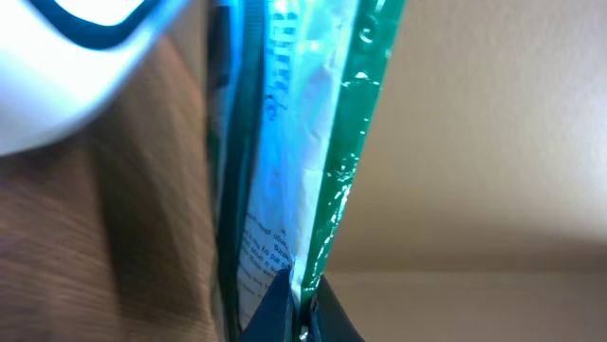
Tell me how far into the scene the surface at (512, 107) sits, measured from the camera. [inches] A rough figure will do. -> 11 inches
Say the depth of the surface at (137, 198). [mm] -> 188 millimetres
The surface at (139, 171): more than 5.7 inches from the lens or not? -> Yes
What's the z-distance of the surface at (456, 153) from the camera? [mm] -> 336 millimetres
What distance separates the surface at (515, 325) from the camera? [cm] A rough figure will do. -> 61 centimetres
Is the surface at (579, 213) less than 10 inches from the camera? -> No
